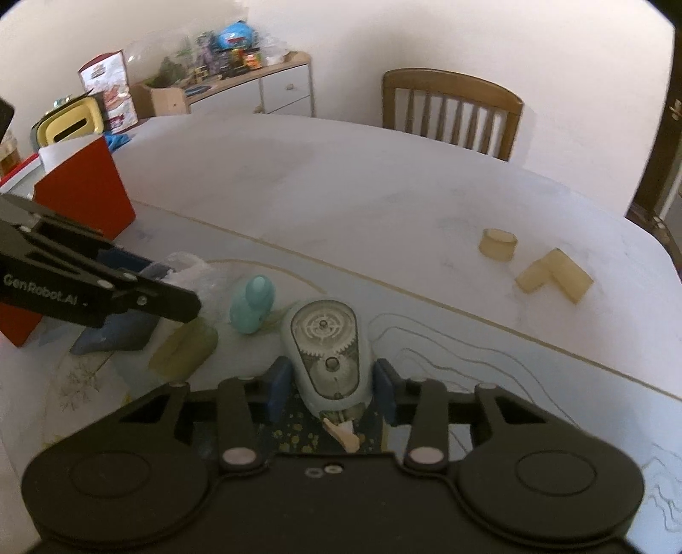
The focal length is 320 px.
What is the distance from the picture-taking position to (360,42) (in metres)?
0.844

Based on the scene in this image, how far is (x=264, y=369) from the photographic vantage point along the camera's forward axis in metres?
0.184

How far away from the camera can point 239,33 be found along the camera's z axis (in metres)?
0.856

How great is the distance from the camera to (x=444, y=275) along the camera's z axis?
23.2 centimetres

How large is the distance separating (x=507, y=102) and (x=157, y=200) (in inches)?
36.03

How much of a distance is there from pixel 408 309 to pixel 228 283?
0.442 feet

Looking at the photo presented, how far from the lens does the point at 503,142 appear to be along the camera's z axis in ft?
2.606

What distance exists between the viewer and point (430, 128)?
931mm

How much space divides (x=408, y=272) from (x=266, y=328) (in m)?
0.112

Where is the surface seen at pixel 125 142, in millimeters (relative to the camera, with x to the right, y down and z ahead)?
(-464, -329, 530)

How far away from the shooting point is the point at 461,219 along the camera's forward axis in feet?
0.915

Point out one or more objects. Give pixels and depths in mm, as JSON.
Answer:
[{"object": "blue pouch", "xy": [114, 336], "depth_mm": 200}, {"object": "pale blue correction-tape dispenser", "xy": [325, 345], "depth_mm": 139}, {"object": "translucent yellowish block", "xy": [183, 349], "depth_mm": 173}, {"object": "red box", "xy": [81, 191], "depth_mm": 224}]

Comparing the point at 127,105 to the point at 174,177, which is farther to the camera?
the point at 127,105

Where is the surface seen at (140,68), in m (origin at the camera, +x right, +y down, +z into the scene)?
(-0.582, -0.666, 0.633)

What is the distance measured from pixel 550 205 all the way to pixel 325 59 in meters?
1.033

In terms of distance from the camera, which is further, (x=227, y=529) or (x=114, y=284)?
(x=114, y=284)

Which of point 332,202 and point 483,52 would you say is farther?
point 483,52

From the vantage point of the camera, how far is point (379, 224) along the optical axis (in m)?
0.275
